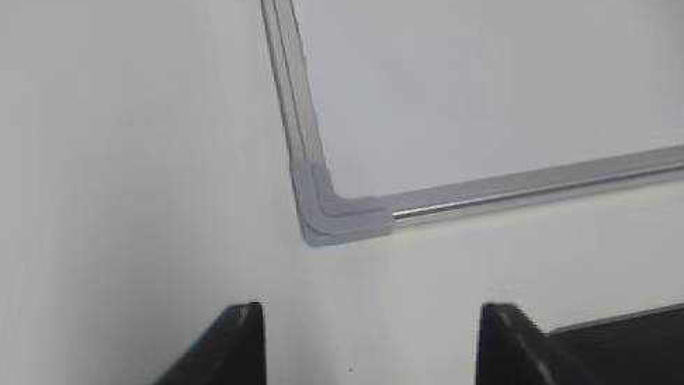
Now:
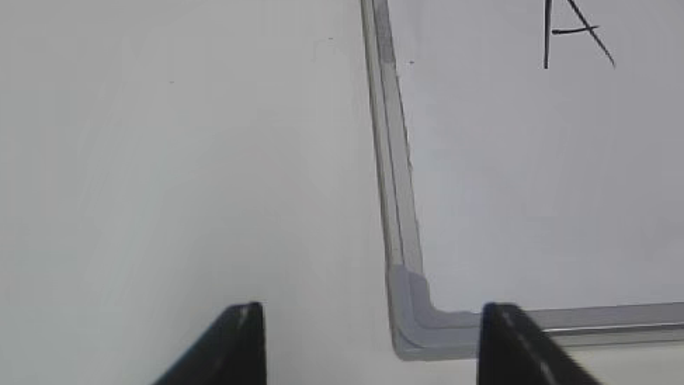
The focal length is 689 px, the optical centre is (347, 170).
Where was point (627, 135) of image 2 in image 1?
[511, 7]
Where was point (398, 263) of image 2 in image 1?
[300, 158]
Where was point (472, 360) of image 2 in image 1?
[377, 240]
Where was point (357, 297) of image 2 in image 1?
[264, 194]
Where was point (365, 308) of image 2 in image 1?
[273, 204]
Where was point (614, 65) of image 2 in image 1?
out of view
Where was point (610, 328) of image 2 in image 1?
[499, 196]
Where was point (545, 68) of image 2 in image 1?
out of view
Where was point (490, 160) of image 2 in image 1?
[383, 45]
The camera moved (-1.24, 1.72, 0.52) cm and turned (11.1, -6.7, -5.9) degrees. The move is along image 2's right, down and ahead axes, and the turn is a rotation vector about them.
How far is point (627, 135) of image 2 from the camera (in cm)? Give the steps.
Same point in image 1: (511, 7)
Lens distortion: small
Corrected for the turn = (511, 7) rotated by (-11.1, 6.7, 5.9) degrees = (603, 162)
Parallax in y = 162 - 135 = 27 px
Pixels from centre = 162 - 170 = -8 px
Depth = (focal length · move down - pixels from centre · move ahead) / parallax = (689 · 1.72 - (-8) · 0.52) / 27 = (1185.08 - (-4.16)) / 27 = 1189.24 / 27 = 44.0 cm
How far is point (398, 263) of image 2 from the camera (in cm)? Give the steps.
Same point in image 1: (300, 158)
Lens distortion: small
Corrected for the turn = (300, 158) rotated by (-11.1, 6.7, 5.9) degrees = (375, 292)
Parallax in y = 292 - 263 = 29 px
Pixels from centre = 292 - 170 = 122 px
Depth = (focal length · move down - pixels from centre · move ahead) / parallax = (689 · 1.72 - 122 · 0.52) / 29 = (1185.08 - 63.44) / 29 = 1121.64 / 29 = 38.7 cm
